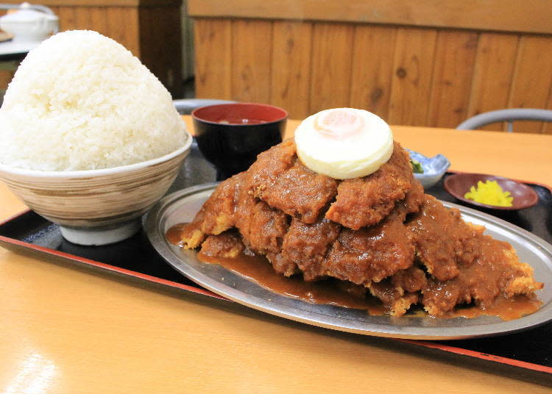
Could you check which is nearer to the camera, the spot at (310, 129) or the small brown dish?
(A) the small brown dish
(B) the spot at (310, 129)

B

Please tell me the depth of the breaded cutlet piece at (372, 192) as seen from the camera.
(A) 11.5 inches
(B) 18.7 inches
(C) 30.4 inches

B

Tell me the distance from the camera to the yellow pickled radish.
(A) 25.9 inches
(B) 56.8 inches

A

How far does the camera sit from the spot at (263, 134)?
(A) 56.9 inches
(B) 26.7 inches
(C) 12.5 inches

B

Quick sanity check: the spot at (500, 274) more than 30 inches out from the camera?
(A) Yes
(B) No

B

